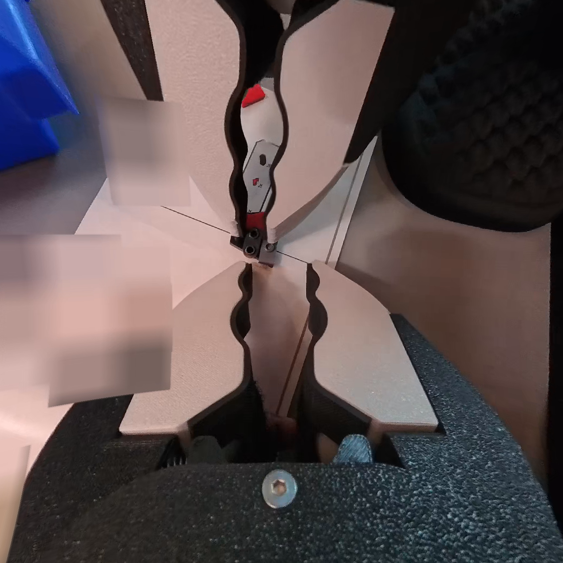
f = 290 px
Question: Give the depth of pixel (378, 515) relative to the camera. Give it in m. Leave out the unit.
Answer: 0.046

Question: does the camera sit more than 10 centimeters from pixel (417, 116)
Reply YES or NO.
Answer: YES

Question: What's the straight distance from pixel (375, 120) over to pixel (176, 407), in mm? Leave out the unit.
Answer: 98

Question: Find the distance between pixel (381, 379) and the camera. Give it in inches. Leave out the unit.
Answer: 2.9

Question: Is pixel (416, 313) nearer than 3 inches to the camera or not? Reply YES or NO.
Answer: NO

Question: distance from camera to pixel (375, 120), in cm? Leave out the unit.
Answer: 9.1

